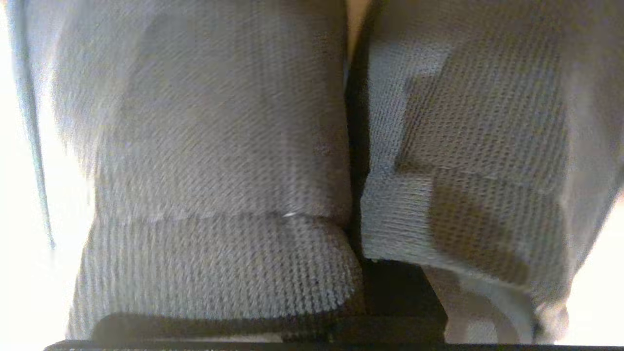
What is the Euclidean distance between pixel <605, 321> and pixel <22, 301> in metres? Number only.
0.420

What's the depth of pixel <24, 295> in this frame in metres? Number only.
0.257

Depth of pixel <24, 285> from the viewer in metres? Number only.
0.257

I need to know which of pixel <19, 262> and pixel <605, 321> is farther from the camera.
pixel <19, 262>

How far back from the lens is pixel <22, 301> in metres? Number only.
0.258

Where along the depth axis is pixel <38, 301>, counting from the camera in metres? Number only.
0.252

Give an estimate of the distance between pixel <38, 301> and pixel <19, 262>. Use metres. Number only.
0.036

